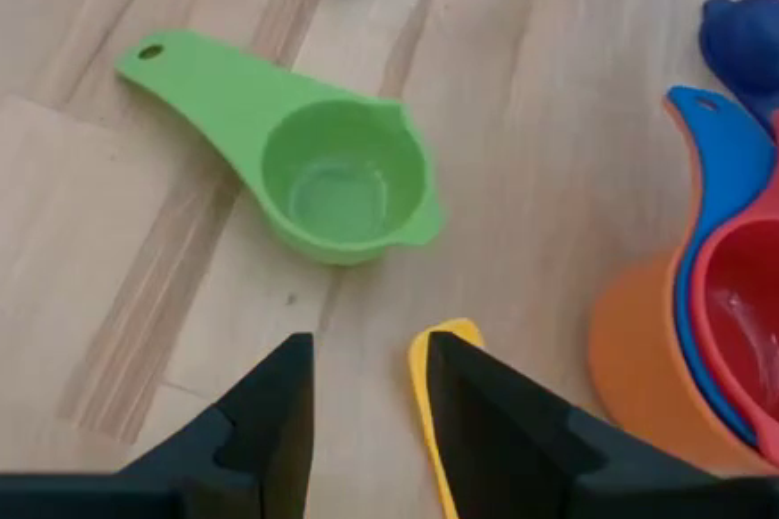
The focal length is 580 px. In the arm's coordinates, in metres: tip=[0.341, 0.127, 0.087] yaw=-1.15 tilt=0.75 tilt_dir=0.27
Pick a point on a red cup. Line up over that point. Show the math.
Red cup: at (778, 329)
Going straight down, the gripper lands at: (305, 412)
Error right in the image ≈ 0.167 m
Error up in the image ≈ 0.030 m
Image right, in the arm's axes = (cos(yaw), sin(yaw)) = (cos(-1.15), sin(-1.15)) = (0.408, -0.913)
Image up, in the arm's axes = (-sin(yaw), cos(yaw)) = (0.913, 0.408)
Move = error right × image right + error up × image up = 0.167 × (0.408, -0.913) + 0.030 × (0.913, 0.408) = (0.096, -0.140) m
Goal = tip + move = (0.341, 0.127) + (0.096, -0.140) = (0.437, -0.013) m
Length of the move = √(0.096² + (-0.140)²) = 0.170 m
Lined up before moving (within 0.02 m)? 0.170 ≥ 0.02, so no
